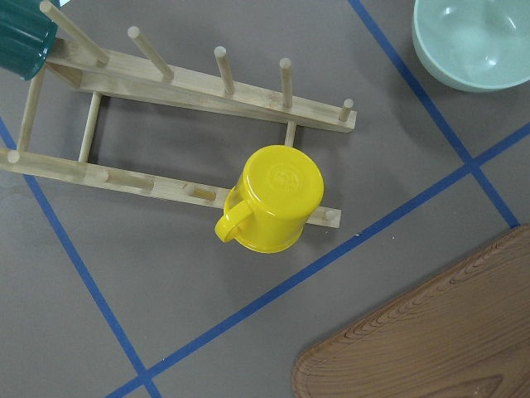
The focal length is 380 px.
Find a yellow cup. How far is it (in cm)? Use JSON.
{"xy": [270, 199], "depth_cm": 28.9}
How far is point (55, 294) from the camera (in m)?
0.412
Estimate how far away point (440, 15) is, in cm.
38.9
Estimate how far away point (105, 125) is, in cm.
42.0
